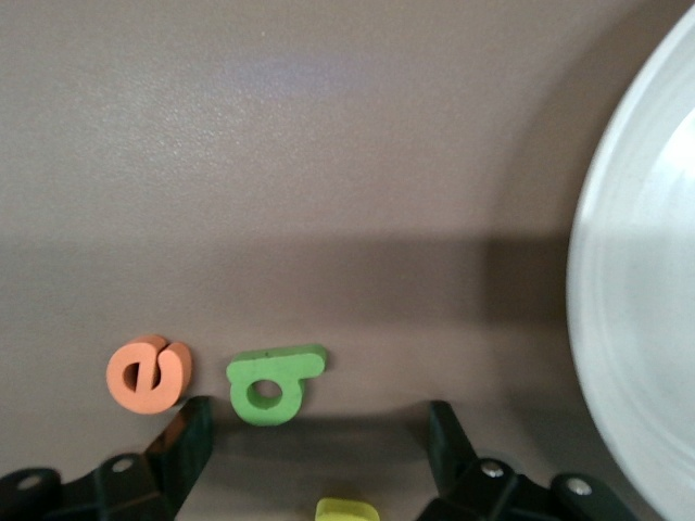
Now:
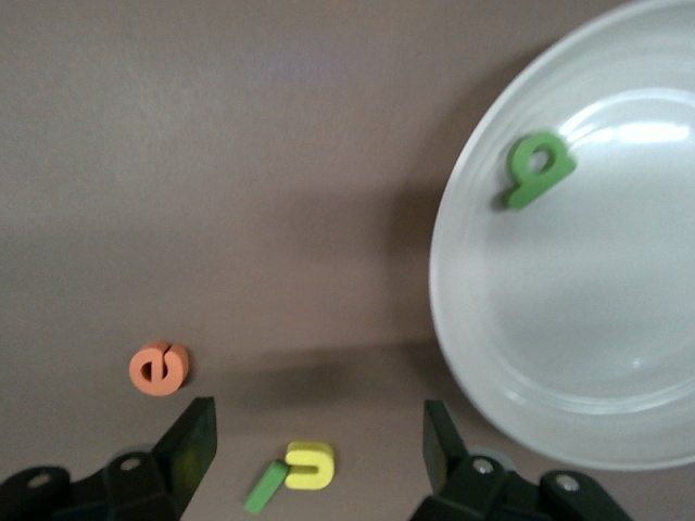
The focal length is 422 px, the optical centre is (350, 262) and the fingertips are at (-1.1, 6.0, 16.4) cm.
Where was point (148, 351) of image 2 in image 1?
[137, 346]
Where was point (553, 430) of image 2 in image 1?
out of view
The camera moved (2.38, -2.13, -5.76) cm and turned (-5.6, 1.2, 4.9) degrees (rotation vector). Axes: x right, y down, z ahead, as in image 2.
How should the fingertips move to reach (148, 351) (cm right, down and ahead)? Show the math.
In image 1: (137, 346)
Lens distortion: small
With the camera's turn undone = (137, 346) rotated by (5.6, -1.2, -4.9) degrees = (136, 323)
Parallax in y = 323 - 351 = -28 px
Pixels from centre = 323 - 262 = 61 px
Depth = (focal length * move down - pixels from centre * move ahead) / parallax = (422 * (-2.13) - 61 * (-5.76)) / (-28) = (-898.86 - (-351.36)) / (-28) = -547.5 / (-28) = 19.6 cm
Right of the camera = (x - centre x) * depth / focal length = (148 - 350) * 19.6 / 422 = -9.4 cm
Down from the camera = (y - centre y) * depth / focal length = (351 - 262) * 19.6 / 422 = 4.1 cm
Offset = (right, down, depth) - fingertips = (-9.4, 4.1, 19.6) - (-1.1, 6.0, 16.4) = (-8.3, -1.9, 3.2) cm
Between the fingers? no
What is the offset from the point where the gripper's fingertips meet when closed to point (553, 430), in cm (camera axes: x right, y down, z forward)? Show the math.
In image 1: out of view, so can't triangulate
Depth: about 19.6 cm
Right of the camera = (x - centre x) * depth / focal length = (553 - 350) * 19.6 / 422 = 9.4 cm
Down from the camera = (y - centre y) * depth / focal length = (430 - 262) * 19.6 / 422 = 7.8 cm
Offset = (right, down, depth) - fingertips = (9.4, 7.8, 19.6) - (-1.1, 6.0, 16.4) = (10.5, 1.8, 3.2) cm
Between the fingers? no
